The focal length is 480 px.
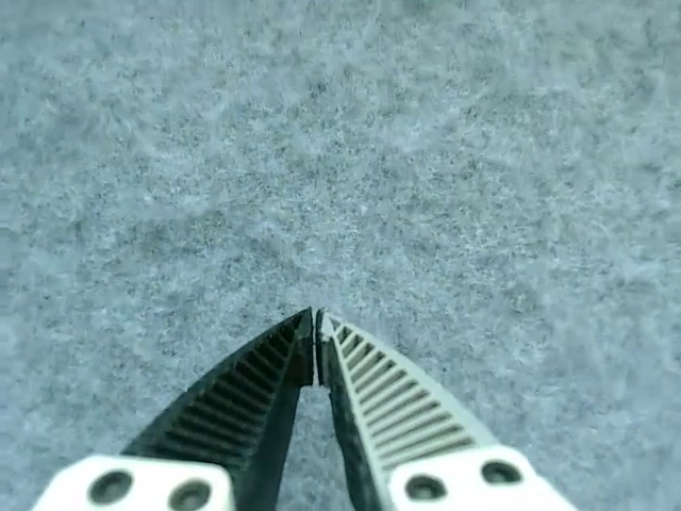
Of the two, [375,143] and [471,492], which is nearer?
[471,492]

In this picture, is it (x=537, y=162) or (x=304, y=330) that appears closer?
(x=304, y=330)

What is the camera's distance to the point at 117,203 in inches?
5.64

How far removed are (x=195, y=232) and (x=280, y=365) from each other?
0.179ft

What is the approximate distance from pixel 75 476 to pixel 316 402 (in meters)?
0.074

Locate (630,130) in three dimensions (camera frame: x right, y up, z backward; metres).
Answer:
(0.088, 0.038, -0.146)

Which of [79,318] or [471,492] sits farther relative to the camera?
[79,318]

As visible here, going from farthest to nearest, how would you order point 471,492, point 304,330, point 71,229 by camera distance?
point 71,229 > point 304,330 > point 471,492

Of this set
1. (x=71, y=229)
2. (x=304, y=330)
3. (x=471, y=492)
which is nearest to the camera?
(x=471, y=492)

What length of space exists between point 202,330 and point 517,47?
0.128 metres

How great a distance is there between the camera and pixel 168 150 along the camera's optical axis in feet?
0.476

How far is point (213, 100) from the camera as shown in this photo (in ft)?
0.482

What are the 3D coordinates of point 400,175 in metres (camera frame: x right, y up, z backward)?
(0.018, 0.024, -0.145)

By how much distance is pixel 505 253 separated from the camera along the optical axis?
14.2cm

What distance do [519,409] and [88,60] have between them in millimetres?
166

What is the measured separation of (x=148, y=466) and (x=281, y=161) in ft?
0.309

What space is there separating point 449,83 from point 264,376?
10.3 centimetres

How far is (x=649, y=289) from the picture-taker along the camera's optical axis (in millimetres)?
141

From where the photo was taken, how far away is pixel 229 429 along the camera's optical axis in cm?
8.9

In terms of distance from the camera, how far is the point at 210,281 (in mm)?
141

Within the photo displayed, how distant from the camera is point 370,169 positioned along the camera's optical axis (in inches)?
5.70

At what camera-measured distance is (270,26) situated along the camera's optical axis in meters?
0.150

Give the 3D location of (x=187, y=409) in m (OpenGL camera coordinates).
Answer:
(-0.029, -0.029, -0.091)
